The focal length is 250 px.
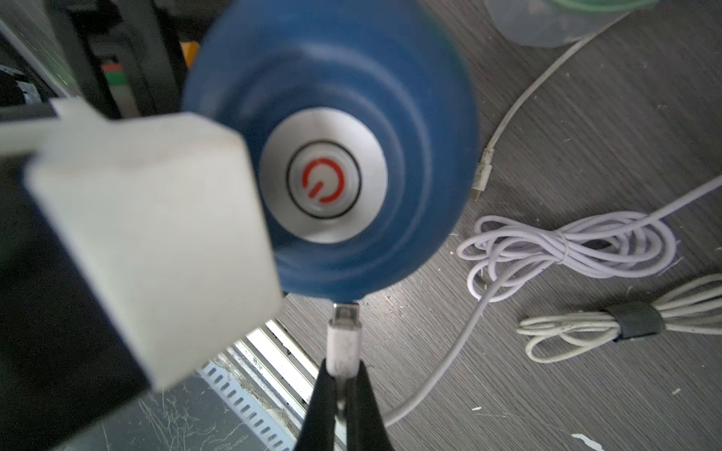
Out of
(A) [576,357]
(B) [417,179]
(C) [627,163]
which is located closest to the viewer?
(B) [417,179]

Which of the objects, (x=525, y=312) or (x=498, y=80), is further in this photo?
(x=525, y=312)

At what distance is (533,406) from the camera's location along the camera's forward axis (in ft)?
0.691

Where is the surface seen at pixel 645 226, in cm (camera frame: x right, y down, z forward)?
(19.1, -0.1, 16.1)

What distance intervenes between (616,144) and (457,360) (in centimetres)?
18.2

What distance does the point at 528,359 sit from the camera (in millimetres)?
203

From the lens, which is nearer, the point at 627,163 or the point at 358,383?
the point at 358,383

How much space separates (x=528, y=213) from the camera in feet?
0.584

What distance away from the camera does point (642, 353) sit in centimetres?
18.1

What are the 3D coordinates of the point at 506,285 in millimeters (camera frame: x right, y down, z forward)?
(119, 41, 188)

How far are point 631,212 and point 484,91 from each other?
117 millimetres

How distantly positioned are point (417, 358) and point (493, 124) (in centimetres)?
18.8

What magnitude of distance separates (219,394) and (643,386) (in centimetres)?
39.7

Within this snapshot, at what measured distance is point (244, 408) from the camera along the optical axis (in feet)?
0.975

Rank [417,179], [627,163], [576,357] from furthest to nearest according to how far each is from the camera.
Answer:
[576,357]
[627,163]
[417,179]

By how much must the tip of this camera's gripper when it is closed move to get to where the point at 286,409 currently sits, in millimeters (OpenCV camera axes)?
(-68, 137, 185)

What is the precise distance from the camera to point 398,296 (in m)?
0.218

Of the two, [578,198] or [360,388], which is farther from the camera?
[578,198]

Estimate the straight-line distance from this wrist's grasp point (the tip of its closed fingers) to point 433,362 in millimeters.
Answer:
162

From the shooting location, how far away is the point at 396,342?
229 mm

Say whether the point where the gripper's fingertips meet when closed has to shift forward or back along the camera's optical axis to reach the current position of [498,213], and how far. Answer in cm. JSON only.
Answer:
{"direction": "forward", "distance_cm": 8.8}

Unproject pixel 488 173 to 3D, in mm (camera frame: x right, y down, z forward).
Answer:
(99, -35, 177)

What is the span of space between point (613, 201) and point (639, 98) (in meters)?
0.057

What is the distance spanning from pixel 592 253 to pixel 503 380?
11.8cm

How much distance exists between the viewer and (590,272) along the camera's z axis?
0.167m

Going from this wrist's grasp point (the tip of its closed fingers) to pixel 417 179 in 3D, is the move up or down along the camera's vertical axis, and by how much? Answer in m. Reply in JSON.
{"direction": "up", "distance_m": 0.062}

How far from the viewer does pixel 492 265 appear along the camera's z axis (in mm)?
184
